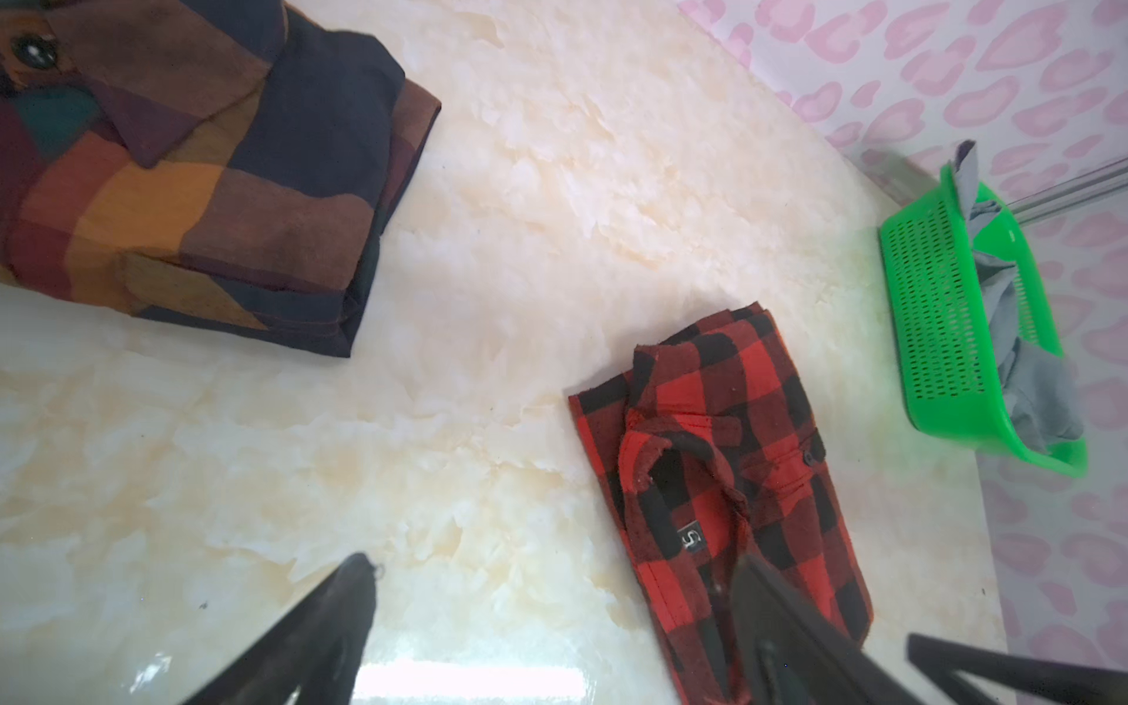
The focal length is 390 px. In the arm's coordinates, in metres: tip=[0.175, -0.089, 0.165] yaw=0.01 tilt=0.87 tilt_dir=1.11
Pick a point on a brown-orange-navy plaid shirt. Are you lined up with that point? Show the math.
Brown-orange-navy plaid shirt: at (183, 183)
Going straight down, the gripper lands at: (418, 519)
Error right in the picture ~ -0.124 m
Error up in the picture ~ 0.144 m
Picture right, in the arm's axes = (cos(yaw), sin(yaw)) = (cos(0.01), sin(0.01)) = (1.000, 0.010)
Picture up, in the arm's axes = (-sin(yaw), cos(yaw)) = (-0.010, 1.000)
Move = error right * picture right + error up * picture up = -0.124 * (1.000, 0.010) + 0.144 * (-0.010, 1.000) = (-0.125, 0.143) m
Goal = tip + move = (0.175, -0.089) + (-0.125, 0.143) = (0.050, 0.054) m
Length of the move = sqrt((-0.125)**2 + 0.143**2) = 0.190 m
Lined up (within 0.02 m)? 0.190 >= 0.02, so no
